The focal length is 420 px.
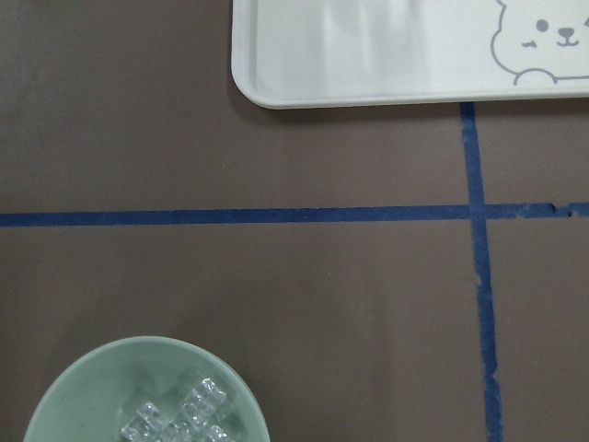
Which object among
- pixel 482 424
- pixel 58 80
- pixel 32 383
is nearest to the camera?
pixel 482 424

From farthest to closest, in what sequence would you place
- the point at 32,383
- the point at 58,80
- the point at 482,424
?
the point at 58,80 > the point at 32,383 > the point at 482,424

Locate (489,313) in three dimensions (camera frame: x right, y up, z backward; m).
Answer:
(0.131, -0.064, -0.286)

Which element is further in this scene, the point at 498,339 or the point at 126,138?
the point at 126,138

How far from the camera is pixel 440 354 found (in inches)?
11.26

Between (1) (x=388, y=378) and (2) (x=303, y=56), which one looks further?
(2) (x=303, y=56)

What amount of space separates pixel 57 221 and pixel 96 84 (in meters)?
0.117

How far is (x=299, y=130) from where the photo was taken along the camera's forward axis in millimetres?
324

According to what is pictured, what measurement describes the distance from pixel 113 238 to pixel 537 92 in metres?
0.333

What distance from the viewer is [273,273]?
30.9cm

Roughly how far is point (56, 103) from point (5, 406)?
241 millimetres

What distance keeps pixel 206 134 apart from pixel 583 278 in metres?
0.287

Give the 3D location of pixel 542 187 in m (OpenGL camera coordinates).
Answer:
(0.172, 0.022, -0.295)

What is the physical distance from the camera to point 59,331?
1.053ft

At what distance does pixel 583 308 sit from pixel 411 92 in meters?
0.189

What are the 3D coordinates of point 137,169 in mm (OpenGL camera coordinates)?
(-124, 39, -335)

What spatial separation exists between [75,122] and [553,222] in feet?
1.219

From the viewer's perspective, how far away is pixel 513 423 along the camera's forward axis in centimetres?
27.4

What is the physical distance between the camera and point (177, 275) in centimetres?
31.7

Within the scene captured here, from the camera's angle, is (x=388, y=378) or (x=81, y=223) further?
(x=81, y=223)

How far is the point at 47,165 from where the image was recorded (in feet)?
1.135

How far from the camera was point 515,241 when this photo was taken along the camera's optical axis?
0.956ft

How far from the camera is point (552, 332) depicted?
0.279 meters
